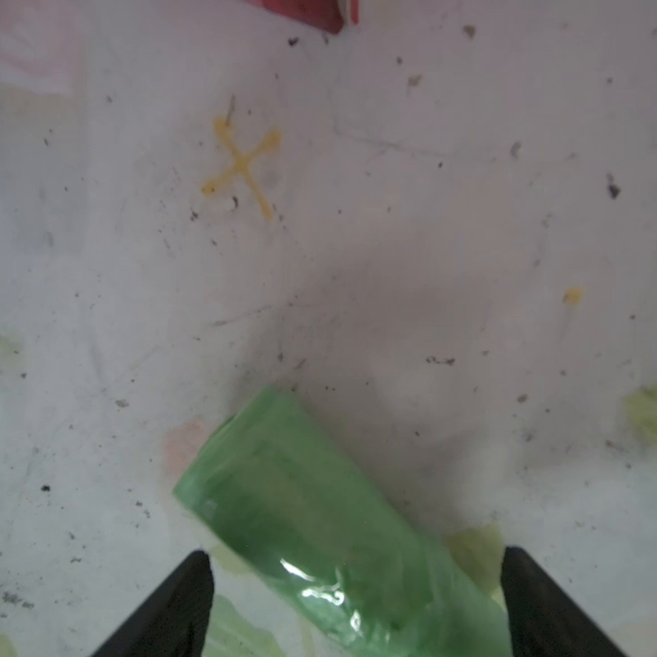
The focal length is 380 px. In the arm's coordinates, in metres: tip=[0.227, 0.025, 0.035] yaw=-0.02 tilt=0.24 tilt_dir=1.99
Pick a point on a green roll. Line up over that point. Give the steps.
Green roll: pixel (328, 535)
Where the gripper would land: (357, 565)
Offset right in the image ≈ -0.006 m
Offset up in the image ≈ 0.011 m
Image right, in the arm's axes = (cos(yaw), sin(yaw)) = (cos(-0.02), sin(-0.02)) = (1.000, -0.020)
Image up, in the arm's axes = (-sin(yaw), cos(yaw)) = (0.020, 1.000)
Move = offset right × image right + offset up × image up = -0.006 × (1.000, -0.020) + 0.011 × (0.020, 1.000) = (-0.006, 0.011) m
Target = tip + move = (0.227, 0.025) + (-0.006, 0.011) = (0.221, 0.036) m
Distance to move = √((-0.006)² + 0.011²) = 0.013 m
Lined up before moving (within 0.02 m)? 0.013 < 0.02, so yes
